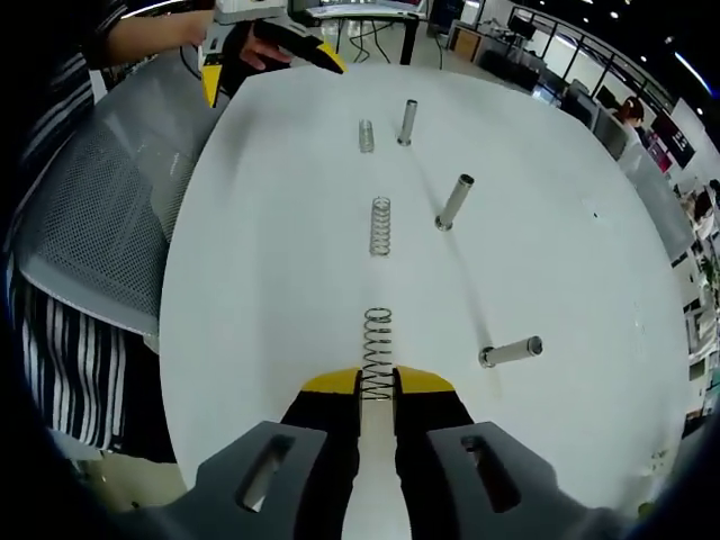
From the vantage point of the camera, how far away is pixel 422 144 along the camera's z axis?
0.859 ft

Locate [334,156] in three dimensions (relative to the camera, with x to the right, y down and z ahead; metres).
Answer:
(-0.037, -0.119, 0.238)

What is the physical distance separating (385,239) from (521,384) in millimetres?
168

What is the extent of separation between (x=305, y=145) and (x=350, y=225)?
130 millimetres

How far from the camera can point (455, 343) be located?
0.527 ft

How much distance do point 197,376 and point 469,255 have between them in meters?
0.245

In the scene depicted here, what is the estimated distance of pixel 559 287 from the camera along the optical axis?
0.189 meters

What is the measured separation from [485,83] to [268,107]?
1.850ft

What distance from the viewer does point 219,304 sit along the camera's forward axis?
0.160 metres

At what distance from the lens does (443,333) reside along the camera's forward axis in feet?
0.538

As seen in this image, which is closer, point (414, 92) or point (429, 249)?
point (429, 249)

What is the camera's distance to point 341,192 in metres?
0.215

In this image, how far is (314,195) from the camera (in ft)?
0.695

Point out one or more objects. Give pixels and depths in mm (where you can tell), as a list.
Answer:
- mesh chair [102,215]
- pin [512,352]: 123 mm

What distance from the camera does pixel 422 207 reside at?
0.702 feet

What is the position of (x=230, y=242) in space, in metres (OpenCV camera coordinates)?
(-0.121, -0.022, 0.184)

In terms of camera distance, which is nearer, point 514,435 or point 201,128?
point 514,435

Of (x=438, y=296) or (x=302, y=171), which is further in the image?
(x=302, y=171)
